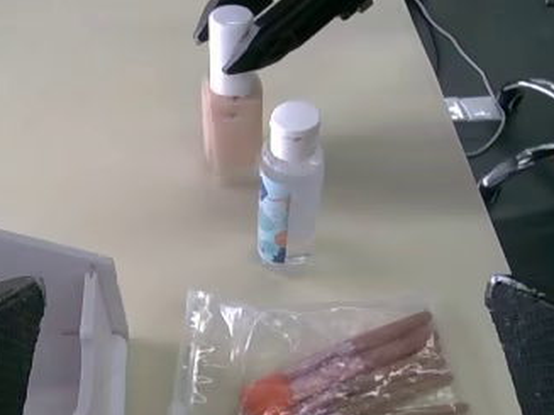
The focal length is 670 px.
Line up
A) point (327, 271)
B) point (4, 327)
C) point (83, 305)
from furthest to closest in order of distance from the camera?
point (327, 271), point (83, 305), point (4, 327)

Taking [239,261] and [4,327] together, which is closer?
[4,327]

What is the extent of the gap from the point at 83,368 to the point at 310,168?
138 mm

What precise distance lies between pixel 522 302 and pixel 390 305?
0.272m

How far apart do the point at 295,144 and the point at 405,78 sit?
213mm

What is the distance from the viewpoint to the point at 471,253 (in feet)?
1.264

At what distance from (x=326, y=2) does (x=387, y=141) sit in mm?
128

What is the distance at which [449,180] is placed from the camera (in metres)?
0.426

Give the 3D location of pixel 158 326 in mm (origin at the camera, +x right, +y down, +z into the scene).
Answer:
(-63, 63, 346)

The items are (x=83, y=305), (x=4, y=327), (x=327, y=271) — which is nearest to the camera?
(x=4, y=327)

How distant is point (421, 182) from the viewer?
0.424m

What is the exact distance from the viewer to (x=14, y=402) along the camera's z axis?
83mm

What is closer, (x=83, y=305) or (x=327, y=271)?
(x=83, y=305)

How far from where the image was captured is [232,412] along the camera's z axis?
315 mm

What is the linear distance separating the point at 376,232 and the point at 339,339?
0.078 meters

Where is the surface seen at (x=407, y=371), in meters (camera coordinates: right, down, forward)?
(0.063, 0.080, 0.331)

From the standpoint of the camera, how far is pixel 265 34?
34.9 cm

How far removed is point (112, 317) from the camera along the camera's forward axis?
0.303 m

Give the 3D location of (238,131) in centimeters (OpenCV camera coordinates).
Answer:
(-2.3, -4.4, 39.1)

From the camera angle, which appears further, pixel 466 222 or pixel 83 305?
pixel 466 222

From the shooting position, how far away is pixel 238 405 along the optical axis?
31.7 cm

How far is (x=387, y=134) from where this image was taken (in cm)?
45.4

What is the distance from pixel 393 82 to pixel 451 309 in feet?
0.641
